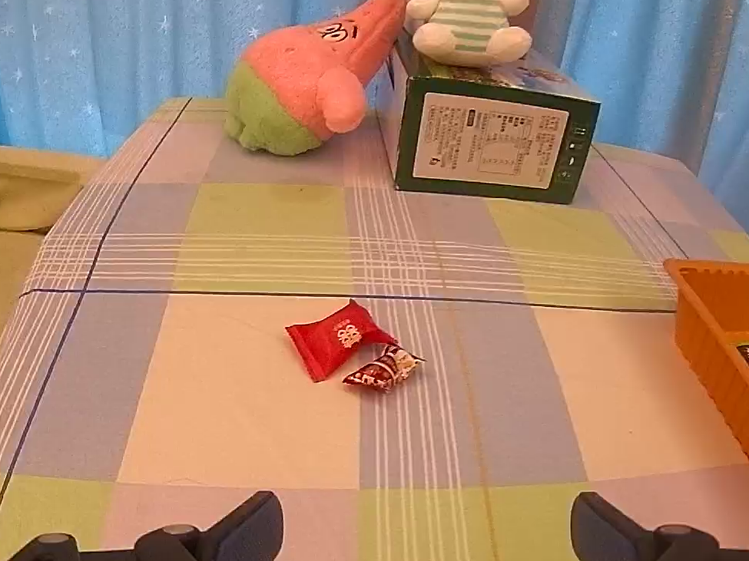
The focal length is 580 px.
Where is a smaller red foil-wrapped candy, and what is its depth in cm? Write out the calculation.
Location: (326, 342)
Edges: (300, 355), (373, 320)
Apparent size = √((373 − 300)² + (355 − 320)²) = 81 px
True size ≈ 5.5 cm
Depth = focal length × true size / apparent size = 580 × 5.5 / 81 = 39.4 cm
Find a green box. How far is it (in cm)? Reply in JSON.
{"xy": [509, 130], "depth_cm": 54.2}
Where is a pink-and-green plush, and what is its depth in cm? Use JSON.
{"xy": [296, 89], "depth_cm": 53.1}
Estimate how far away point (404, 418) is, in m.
0.367
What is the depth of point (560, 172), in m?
0.582
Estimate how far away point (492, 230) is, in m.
0.544
